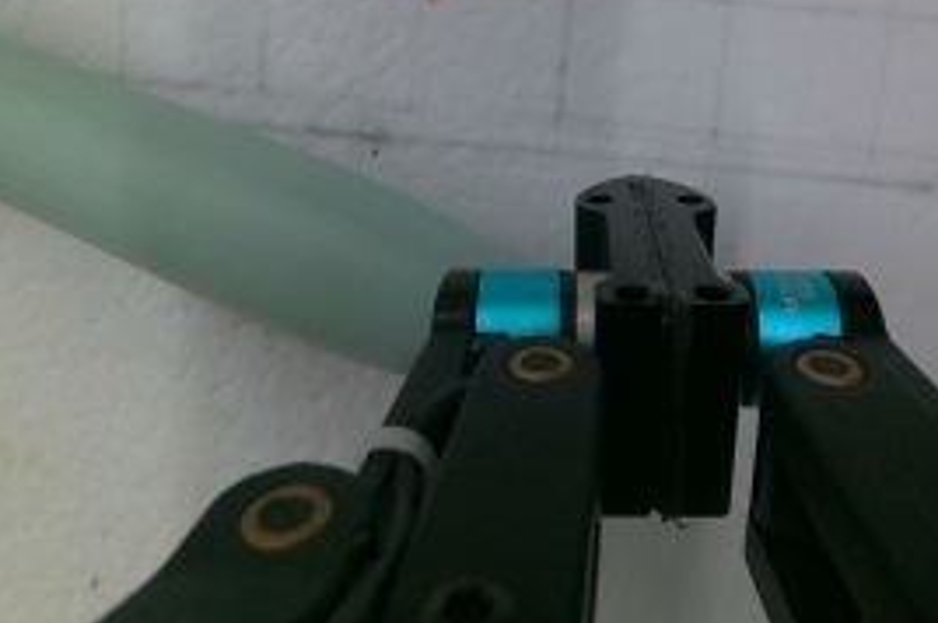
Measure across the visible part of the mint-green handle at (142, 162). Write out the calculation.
True size: about 2.6 cm
Edge pixels: (107, 249), (167, 103)
Size in the image = sqrt((167 - 107)^2 + (249 - 103)^2) = 158 px
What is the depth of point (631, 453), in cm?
7.3
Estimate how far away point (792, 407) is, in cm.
6.3
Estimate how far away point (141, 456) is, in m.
0.131
